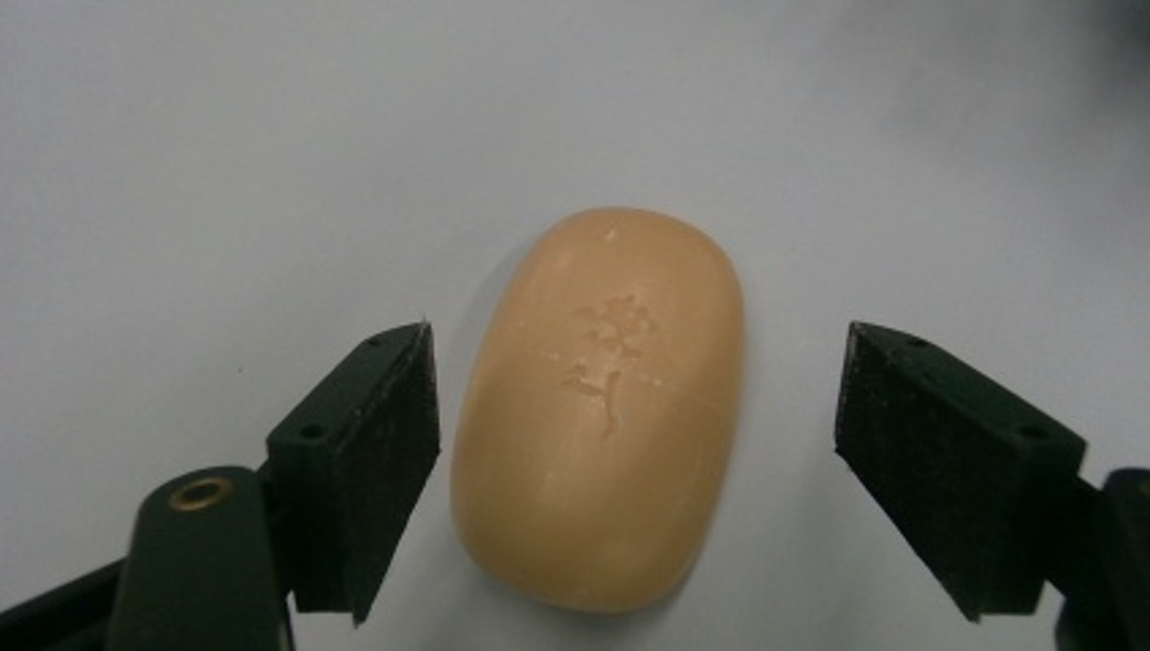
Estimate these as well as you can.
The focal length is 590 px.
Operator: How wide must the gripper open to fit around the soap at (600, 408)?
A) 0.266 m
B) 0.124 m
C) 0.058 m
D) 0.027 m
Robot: C) 0.058 m
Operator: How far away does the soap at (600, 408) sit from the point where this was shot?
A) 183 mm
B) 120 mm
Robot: B) 120 mm
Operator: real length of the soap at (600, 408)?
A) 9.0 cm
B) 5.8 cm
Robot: A) 9.0 cm
